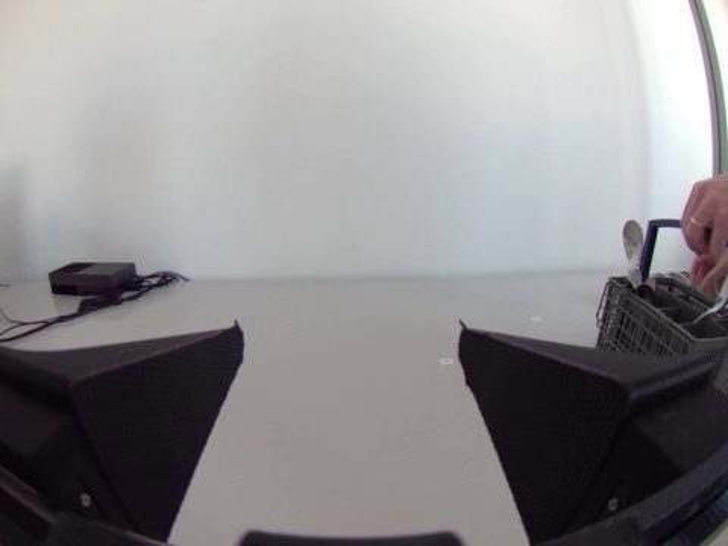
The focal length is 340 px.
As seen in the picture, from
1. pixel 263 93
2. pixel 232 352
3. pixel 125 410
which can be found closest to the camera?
pixel 125 410

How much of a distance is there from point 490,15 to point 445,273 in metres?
0.682

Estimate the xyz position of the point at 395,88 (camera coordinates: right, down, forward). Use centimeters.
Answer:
(7.4, -41.6, 69.9)

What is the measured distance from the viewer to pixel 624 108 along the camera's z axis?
729 mm

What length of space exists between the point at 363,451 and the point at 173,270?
715 millimetres

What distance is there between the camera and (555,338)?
0.484m

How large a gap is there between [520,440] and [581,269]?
99.1cm

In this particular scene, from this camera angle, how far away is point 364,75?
0.685 m

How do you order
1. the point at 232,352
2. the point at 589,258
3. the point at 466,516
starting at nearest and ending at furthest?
the point at 232,352
the point at 466,516
the point at 589,258

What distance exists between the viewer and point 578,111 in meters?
0.731

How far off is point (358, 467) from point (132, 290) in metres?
0.687

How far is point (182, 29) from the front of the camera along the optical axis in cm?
60.8

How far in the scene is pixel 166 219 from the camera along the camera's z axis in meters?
0.751

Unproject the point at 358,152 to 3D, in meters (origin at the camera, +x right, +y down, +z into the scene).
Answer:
(-0.011, -0.270, 0.739)

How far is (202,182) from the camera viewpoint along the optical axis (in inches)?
28.85

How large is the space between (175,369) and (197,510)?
24.1cm

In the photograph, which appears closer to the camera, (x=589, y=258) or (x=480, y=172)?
(x=480, y=172)

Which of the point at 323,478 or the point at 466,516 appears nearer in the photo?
the point at 466,516

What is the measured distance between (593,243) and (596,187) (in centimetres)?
16.3

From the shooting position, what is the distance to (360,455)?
0.292 m

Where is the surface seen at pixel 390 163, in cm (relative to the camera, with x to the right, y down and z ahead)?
(6.1, -24.8, 75.0)

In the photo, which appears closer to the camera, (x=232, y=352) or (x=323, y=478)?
(x=232, y=352)

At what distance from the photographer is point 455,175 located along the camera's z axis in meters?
0.767
